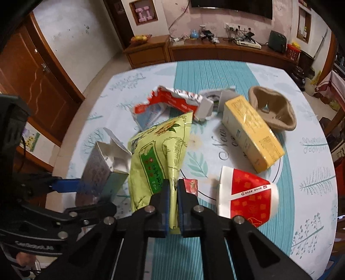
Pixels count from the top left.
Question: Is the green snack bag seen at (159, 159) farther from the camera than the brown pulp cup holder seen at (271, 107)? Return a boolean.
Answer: false

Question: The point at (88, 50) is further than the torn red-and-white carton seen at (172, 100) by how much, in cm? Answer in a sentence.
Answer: The distance from the camera to the point at (88, 50) exceeds that to the torn red-and-white carton seen at (172, 100) by 125.9 cm.

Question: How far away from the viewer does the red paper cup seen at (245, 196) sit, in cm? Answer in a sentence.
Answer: The red paper cup seen at (245, 196) sits 13.2 cm from the camera.

